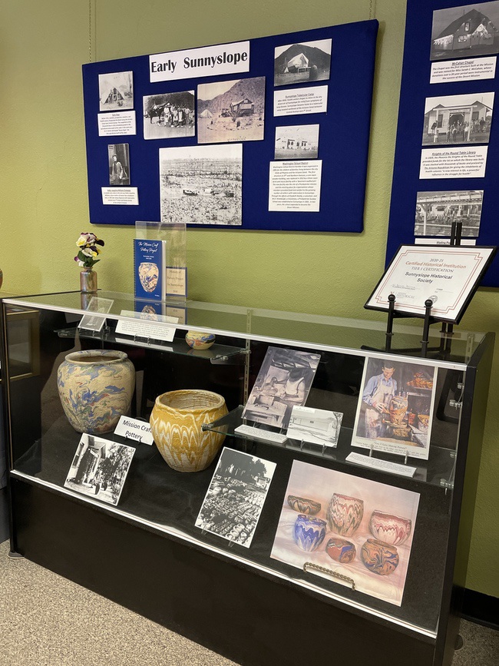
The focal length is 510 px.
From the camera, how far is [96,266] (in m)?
2.49

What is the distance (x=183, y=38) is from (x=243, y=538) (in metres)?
1.94

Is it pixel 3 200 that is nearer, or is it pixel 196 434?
pixel 196 434

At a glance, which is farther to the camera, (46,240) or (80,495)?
(46,240)

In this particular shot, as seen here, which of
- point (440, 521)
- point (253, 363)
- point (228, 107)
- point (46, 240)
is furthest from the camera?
point (46, 240)

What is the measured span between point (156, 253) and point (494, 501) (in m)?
1.56

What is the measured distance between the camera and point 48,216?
2592mm

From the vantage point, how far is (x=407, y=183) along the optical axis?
176 cm

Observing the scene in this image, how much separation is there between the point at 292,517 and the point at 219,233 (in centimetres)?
117

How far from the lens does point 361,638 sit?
1431mm

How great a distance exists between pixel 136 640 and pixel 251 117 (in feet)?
6.35

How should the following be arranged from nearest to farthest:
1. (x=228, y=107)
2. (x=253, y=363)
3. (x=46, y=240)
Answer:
(x=253, y=363) → (x=228, y=107) → (x=46, y=240)

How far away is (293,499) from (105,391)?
86 cm

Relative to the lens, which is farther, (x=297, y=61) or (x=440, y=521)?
(x=297, y=61)

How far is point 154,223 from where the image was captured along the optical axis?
2.06 m

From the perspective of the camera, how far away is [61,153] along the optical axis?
250 cm

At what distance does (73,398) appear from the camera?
6.61 ft

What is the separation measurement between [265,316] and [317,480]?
0.58 metres

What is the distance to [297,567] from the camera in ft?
5.05

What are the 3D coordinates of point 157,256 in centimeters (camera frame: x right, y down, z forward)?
(-36, -30, 201)

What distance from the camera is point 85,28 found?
2.31m

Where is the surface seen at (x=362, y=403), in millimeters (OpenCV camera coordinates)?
(329, 205, 1480)

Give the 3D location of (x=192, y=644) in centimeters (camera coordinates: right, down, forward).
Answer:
(-19, 105, 172)
